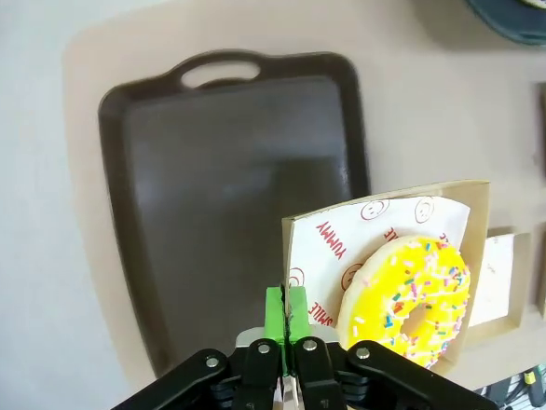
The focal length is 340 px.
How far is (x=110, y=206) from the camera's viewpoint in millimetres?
352

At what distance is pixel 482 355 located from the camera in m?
0.398

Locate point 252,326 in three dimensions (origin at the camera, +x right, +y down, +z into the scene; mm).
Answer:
(-26, 148, 393)

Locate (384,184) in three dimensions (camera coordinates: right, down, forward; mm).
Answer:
(125, -24, 365)

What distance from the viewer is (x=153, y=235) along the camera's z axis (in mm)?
380

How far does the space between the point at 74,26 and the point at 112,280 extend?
343 mm

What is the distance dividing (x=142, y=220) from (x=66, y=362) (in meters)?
0.297

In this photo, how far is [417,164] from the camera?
1.181ft

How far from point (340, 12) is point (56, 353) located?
631 millimetres

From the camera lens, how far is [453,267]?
0.163 meters

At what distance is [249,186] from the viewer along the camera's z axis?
367mm

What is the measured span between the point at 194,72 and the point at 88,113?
14.8 cm

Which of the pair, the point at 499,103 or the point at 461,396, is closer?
the point at 461,396

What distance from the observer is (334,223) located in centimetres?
14.8

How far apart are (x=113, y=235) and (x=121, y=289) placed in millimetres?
72

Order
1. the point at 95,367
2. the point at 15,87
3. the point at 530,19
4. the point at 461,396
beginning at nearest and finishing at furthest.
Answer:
the point at 461,396, the point at 530,19, the point at 15,87, the point at 95,367

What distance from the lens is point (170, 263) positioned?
38.4 cm

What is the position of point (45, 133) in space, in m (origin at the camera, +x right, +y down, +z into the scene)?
(-0.305, -0.094, 0.372)

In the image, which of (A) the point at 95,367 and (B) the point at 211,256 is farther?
(A) the point at 95,367

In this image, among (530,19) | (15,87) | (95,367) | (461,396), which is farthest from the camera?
(95,367)

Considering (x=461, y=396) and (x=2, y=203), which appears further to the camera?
(x=2, y=203)

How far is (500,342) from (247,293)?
0.385 metres

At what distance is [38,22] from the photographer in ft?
1.144
